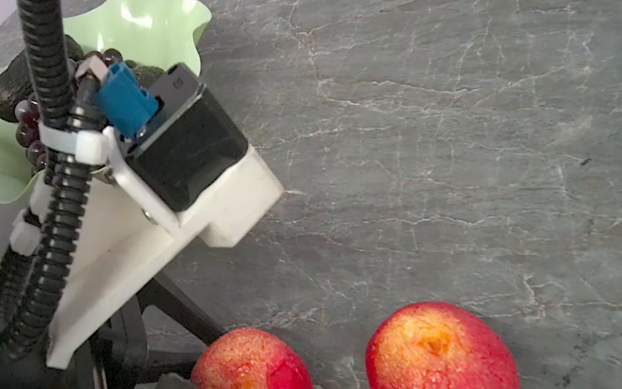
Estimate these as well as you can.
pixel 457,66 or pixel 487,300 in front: pixel 487,300
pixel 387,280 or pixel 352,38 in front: pixel 387,280
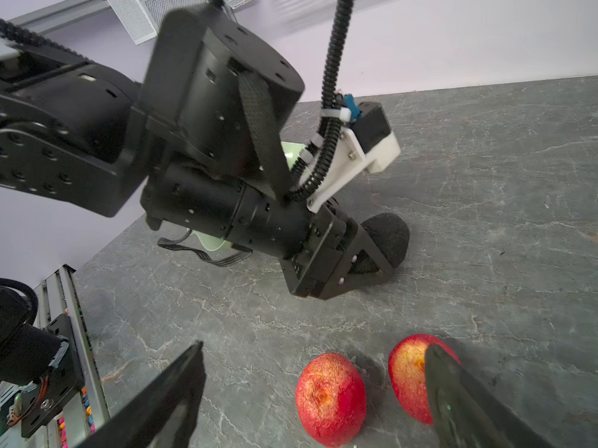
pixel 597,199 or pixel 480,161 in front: pixel 597,199
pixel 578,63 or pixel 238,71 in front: pixel 238,71
